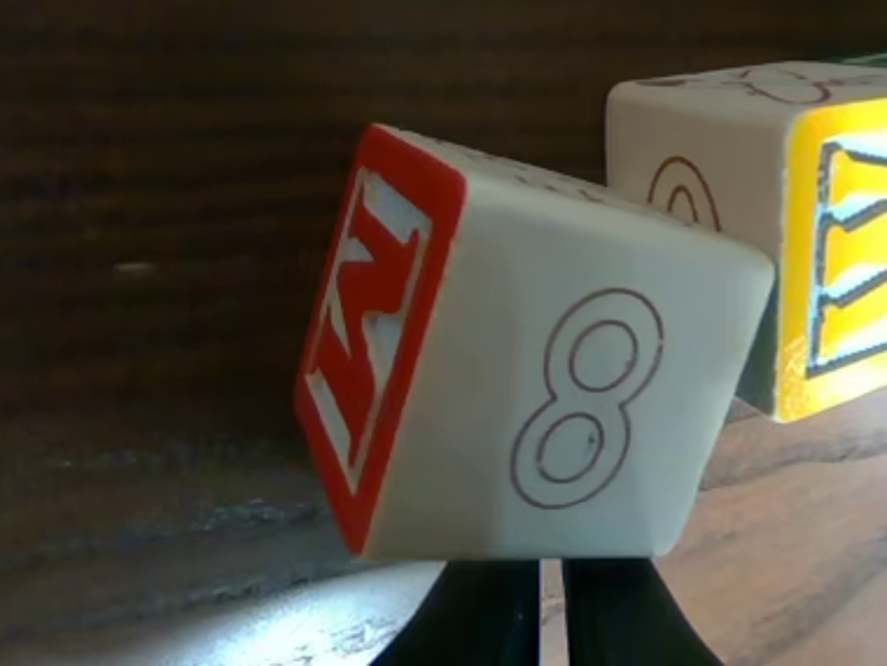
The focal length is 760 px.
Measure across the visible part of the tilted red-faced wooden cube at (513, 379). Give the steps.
Actual size ≈ 3.9 cm
Edge pixels: (310, 324), (717, 436)
Size in the image = √((717 - 310)² + (436 - 324)²) = 422 px
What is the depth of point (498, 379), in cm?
5.6
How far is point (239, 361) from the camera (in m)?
0.08
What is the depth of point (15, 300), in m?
0.07
